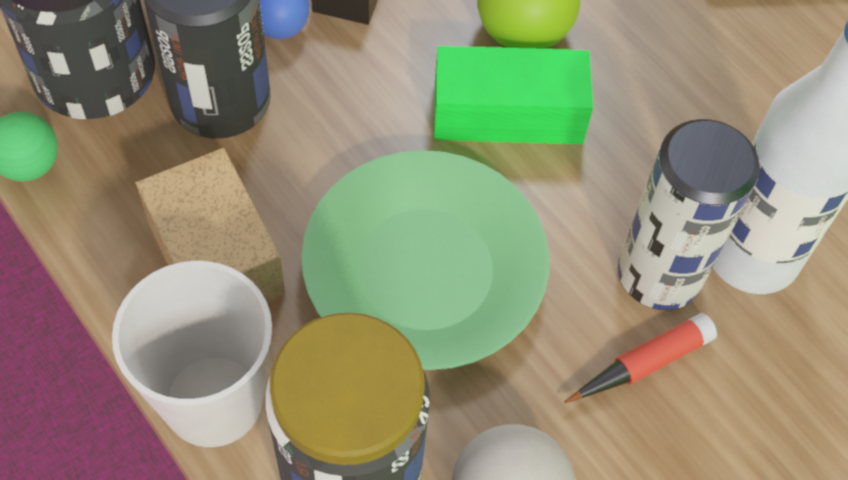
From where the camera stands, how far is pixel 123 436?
1661 millimetres

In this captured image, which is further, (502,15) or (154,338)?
(502,15)

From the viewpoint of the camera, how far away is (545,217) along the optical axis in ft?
2.568

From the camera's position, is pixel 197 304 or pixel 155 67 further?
pixel 155 67

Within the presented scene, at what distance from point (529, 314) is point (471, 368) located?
0.047m

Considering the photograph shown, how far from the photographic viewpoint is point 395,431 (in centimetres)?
55.7

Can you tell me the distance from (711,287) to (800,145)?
149mm

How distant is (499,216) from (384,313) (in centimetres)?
9.5

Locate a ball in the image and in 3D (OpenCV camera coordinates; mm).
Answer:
[26, 146], at (-239, -56, 749)

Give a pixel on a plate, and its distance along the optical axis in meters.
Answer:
(429, 254), 0.762 meters

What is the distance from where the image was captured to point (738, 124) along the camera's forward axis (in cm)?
82.3

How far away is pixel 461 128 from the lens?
0.796 metres

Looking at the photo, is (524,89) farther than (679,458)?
Yes

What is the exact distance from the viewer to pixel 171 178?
72.8 centimetres

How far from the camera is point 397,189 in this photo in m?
0.776

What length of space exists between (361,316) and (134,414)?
1167 mm

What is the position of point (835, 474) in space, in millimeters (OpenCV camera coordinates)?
(234, 133, 708)

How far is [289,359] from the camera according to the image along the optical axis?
22.53 inches

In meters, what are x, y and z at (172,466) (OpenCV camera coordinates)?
(-0.332, 0.299, 1.643)
